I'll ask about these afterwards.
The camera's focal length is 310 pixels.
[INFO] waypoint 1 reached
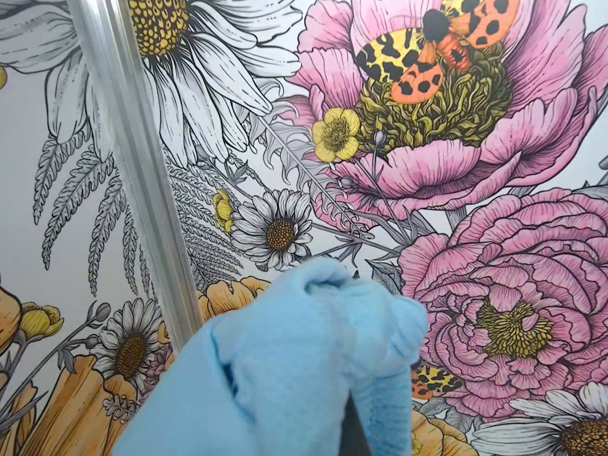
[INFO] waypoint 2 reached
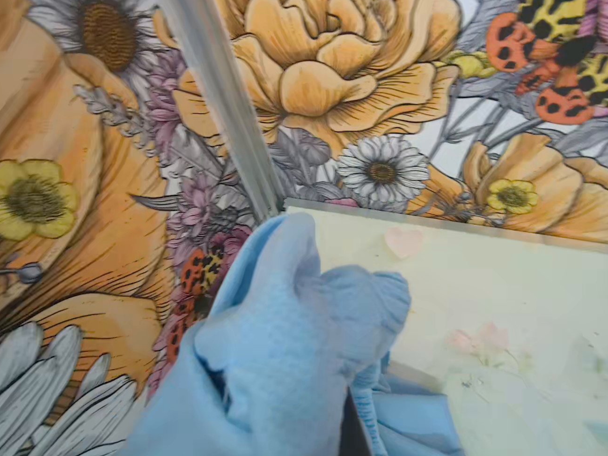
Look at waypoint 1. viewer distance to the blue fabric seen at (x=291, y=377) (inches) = 2.8
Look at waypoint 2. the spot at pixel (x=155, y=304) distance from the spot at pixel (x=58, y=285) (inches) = 4.4
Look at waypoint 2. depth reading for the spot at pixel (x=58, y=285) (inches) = 10.7
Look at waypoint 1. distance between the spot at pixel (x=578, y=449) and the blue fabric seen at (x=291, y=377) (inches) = 25.8
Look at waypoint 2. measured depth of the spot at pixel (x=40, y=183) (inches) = 9.6
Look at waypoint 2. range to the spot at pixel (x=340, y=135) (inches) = 16.5
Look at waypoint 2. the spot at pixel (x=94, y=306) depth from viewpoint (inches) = 12.0
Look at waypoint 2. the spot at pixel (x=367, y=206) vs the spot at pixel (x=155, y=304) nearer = spot at pixel (x=155, y=304)
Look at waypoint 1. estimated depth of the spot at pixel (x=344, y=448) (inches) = 2.6
